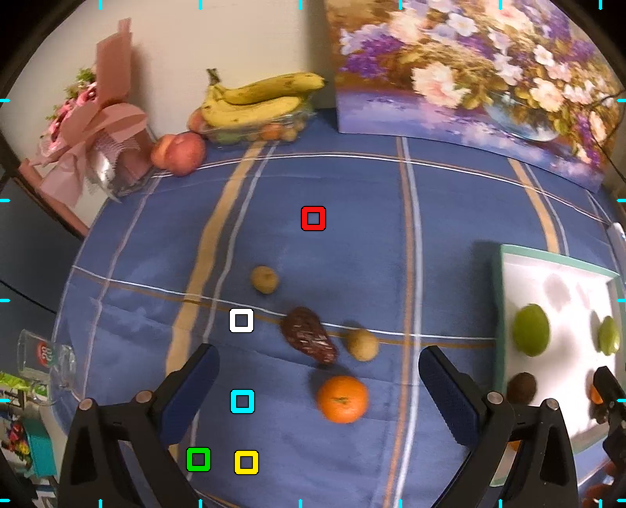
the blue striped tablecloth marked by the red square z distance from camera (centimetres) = 26.2
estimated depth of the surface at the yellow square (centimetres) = 16.5
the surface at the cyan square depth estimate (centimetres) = 19.1
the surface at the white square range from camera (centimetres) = 22.5
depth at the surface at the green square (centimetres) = 16.7
